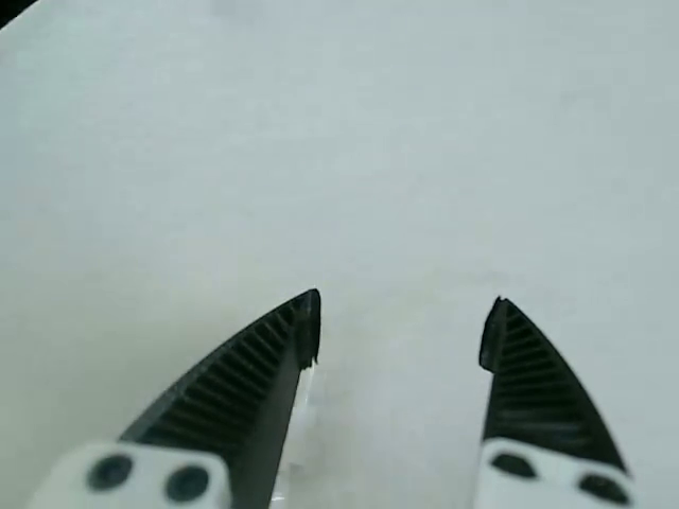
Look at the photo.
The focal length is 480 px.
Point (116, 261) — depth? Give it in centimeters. Depth: 24.3 centimeters.
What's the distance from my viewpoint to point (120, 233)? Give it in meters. 0.247 meters from the camera.
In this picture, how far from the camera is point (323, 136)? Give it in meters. About 0.245 meters.
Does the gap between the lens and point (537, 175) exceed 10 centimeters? Yes.
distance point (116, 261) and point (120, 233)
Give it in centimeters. Best guess: 1.5 centimeters.
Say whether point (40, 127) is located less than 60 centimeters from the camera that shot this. Yes.
